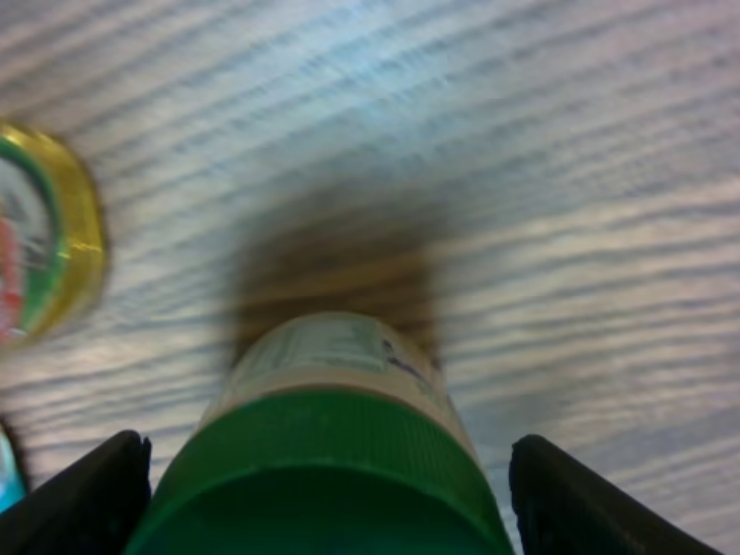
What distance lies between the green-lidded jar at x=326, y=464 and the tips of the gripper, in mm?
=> 25 mm away.
